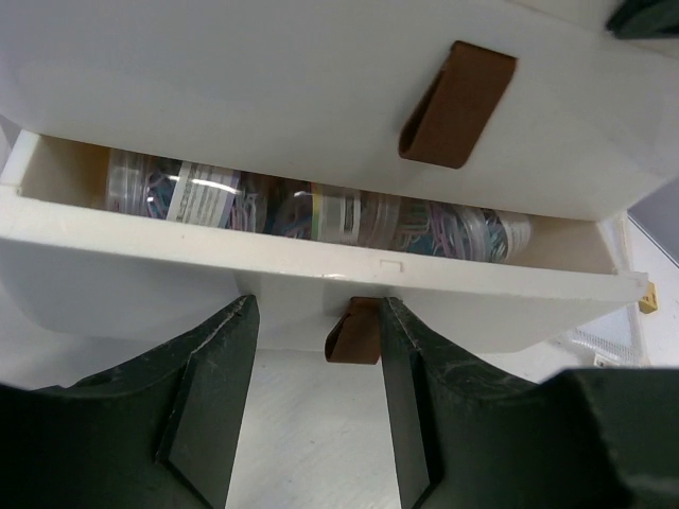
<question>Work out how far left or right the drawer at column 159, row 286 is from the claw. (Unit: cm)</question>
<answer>left 5.2 centimetres</answer>
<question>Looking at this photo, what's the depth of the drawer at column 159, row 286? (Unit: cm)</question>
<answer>13.8 centimetres</answer>
